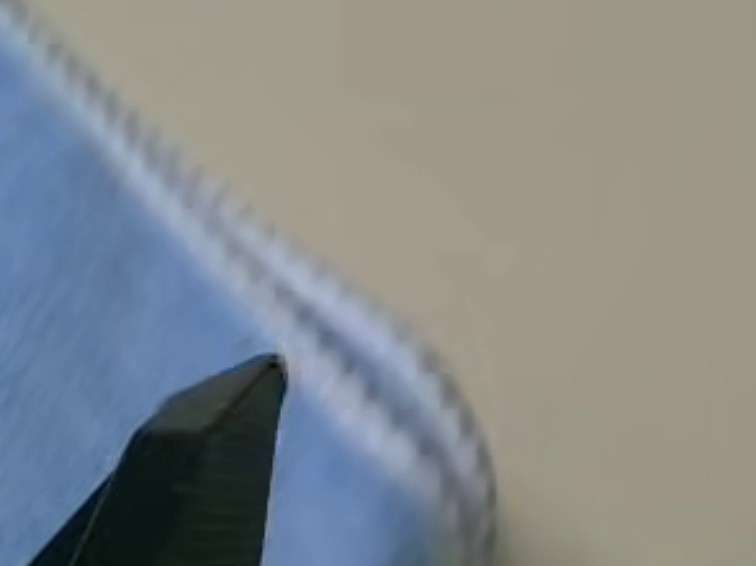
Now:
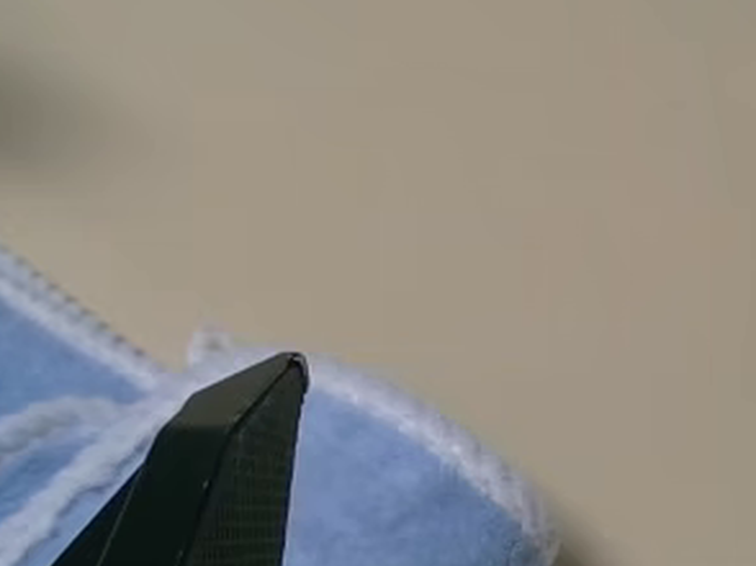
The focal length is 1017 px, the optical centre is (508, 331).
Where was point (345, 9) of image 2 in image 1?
out of view
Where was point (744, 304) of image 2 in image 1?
[710, 87]
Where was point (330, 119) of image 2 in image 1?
out of view
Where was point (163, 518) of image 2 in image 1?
on the gripper
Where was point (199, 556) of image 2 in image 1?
on the gripper
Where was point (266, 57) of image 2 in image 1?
out of view
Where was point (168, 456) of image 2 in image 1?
on the gripper
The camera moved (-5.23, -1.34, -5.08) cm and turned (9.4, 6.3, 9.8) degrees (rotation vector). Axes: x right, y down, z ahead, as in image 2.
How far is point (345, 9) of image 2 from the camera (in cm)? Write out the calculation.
In image 1: out of view, so can't triangulate
Depth ≈ 32.9 cm
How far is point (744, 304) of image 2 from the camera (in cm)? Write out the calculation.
In image 1: (710, 87)
Lens distortion: small
Corrected for the turn = (710, 87) rotated by (-9.4, -6.3, -9.8) degrees = (564, 240)
Shift in x = 564 - 744 = -180 px
Pixels from centre = 564 - 508 = 56 px
Depth = (focal length × move right - pixels from centre × move ahead) / shift = (1017 × (-5.23) - 56 × (-5.08)) / (-180) = (-5318.91 - (-284.48)) / (-180) = -5034.43 / (-180) = 28.0 cm
